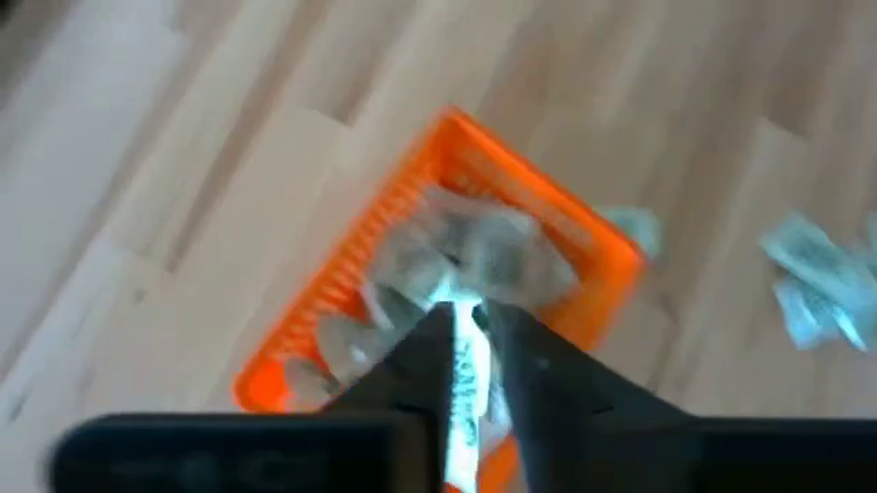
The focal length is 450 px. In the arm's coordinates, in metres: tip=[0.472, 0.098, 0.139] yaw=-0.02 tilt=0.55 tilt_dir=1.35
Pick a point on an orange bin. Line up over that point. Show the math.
Orange bin: at (458, 159)
Going straight down, the gripper lands at: (432, 333)
Error right in the picture ~ 0.009 m
Error up in the picture ~ 0.084 m
Picture right, in the arm's axes = (cos(yaw), sin(yaw)) = (cos(-0.02), sin(-0.02)) = (1.000, -0.020)
Picture up, in the arm's axes = (-sin(yaw), cos(yaw)) = (0.020, 1.000)
Move = error right * picture right + error up * picture up = 0.009 * (1.000, -0.020) + 0.084 * (0.020, 1.000) = (0.011, 0.084) m
New position = tip + move = (0.472, 0.098) + (0.011, 0.084) = (0.483, 0.182) m
Length of the move = sqrt(0.011**2 + 0.084**2) = 0.085 m
Lined up before moving (within 0.02 m)? 0.085 >= 0.02, so no
